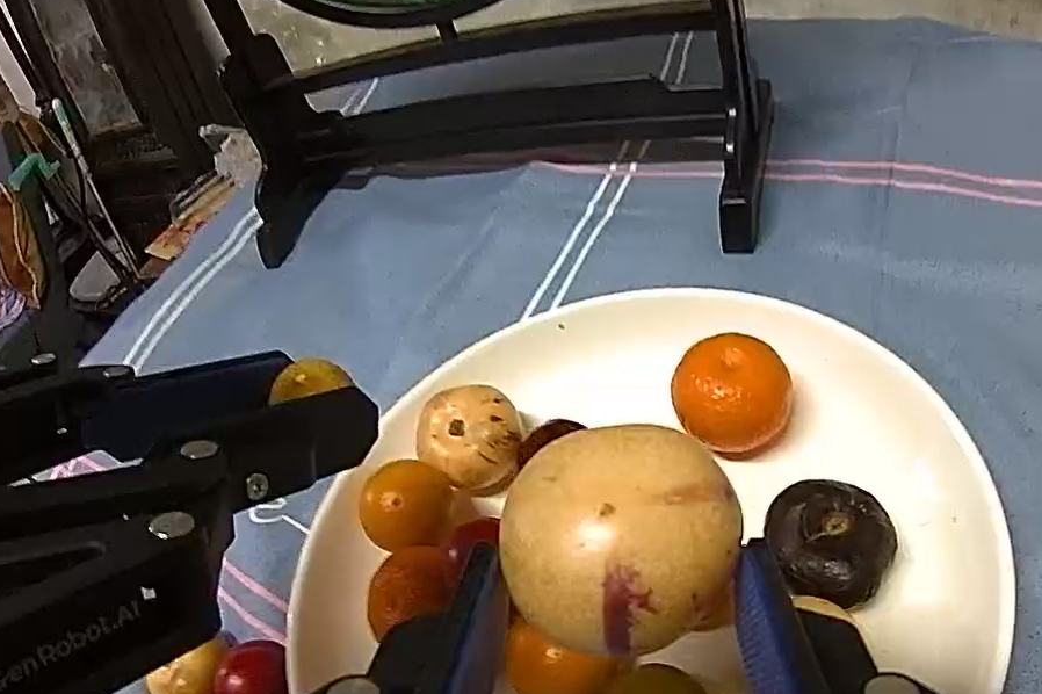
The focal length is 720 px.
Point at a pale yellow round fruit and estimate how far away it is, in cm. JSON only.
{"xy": [619, 525], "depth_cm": 10.2}
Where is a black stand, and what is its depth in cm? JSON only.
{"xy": [309, 147], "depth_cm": 48.3}
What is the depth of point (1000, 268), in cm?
29.9
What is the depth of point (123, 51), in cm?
109.9
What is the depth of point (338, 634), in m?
0.24
